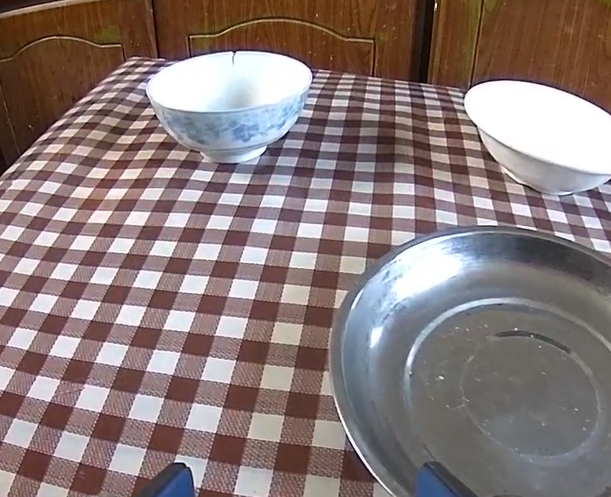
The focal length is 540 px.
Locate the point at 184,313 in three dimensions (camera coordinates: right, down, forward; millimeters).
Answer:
(-70, 36, 304)

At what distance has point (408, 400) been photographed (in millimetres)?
255

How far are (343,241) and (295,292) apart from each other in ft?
0.185

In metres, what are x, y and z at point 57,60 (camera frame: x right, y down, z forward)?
(-0.399, -0.324, 0.779)

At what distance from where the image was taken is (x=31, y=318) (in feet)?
0.976

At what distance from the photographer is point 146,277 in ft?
1.071

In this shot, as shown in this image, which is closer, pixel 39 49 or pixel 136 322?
pixel 136 322

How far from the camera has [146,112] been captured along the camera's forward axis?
0.520 m

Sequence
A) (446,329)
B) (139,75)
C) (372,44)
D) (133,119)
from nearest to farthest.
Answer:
(446,329)
(133,119)
(139,75)
(372,44)

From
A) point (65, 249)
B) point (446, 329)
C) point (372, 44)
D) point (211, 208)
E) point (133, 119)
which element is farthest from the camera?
point (372, 44)

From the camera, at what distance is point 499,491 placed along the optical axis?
0.703 ft

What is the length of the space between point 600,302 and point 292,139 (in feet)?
0.934

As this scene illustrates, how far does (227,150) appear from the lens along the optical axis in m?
0.403

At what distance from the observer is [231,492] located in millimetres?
219

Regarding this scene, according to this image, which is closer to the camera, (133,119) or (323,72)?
(133,119)

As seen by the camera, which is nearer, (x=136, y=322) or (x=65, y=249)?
(x=136, y=322)

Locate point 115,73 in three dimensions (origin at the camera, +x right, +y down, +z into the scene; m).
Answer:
(-0.232, -0.226, 0.616)

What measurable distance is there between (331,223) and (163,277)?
0.119m

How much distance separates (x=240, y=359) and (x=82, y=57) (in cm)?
69.6

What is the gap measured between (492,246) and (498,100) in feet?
0.619

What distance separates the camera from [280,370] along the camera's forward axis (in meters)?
0.274

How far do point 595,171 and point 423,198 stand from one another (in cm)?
13.1

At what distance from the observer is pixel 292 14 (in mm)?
692
